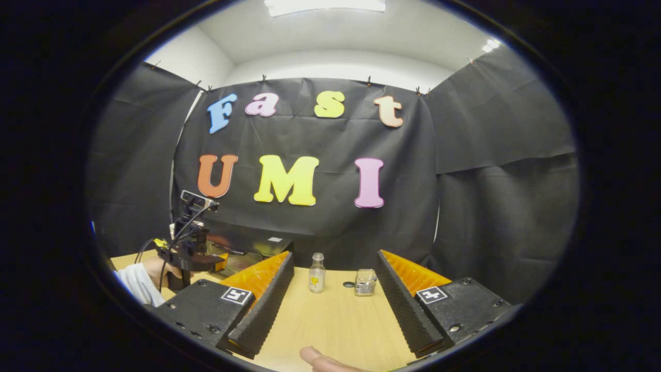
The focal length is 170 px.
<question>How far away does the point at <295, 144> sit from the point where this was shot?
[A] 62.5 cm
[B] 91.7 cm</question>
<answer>B</answer>
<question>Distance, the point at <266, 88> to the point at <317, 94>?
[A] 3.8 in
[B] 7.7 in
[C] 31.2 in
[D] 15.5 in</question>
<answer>D</answer>
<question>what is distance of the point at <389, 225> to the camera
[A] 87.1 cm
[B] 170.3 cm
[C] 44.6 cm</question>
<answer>A</answer>
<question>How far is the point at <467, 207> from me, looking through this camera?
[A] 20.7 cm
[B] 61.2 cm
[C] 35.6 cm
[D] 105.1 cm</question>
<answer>B</answer>
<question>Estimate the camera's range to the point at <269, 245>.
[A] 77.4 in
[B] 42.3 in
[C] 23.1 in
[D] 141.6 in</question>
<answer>C</answer>
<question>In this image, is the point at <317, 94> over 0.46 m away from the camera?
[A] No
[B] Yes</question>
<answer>B</answer>
